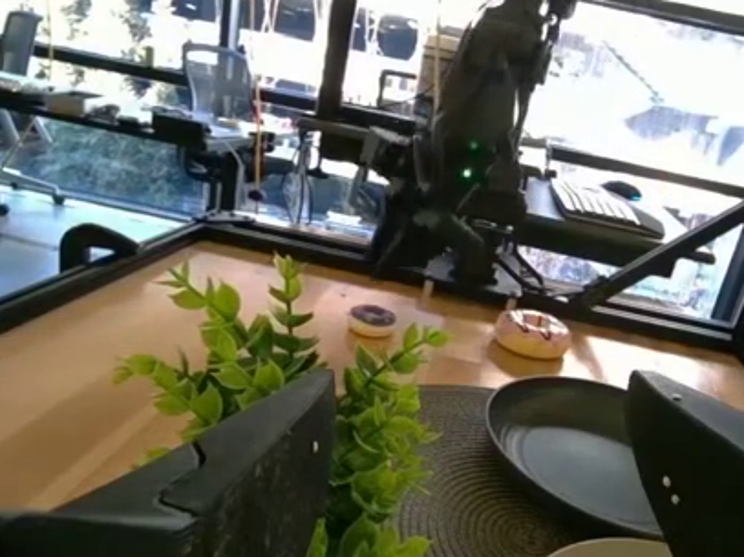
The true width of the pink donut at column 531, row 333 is 80 mm.
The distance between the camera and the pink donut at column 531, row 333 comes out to 616 mm.
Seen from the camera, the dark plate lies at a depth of 494 mm.
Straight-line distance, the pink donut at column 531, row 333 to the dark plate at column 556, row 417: 138 mm.
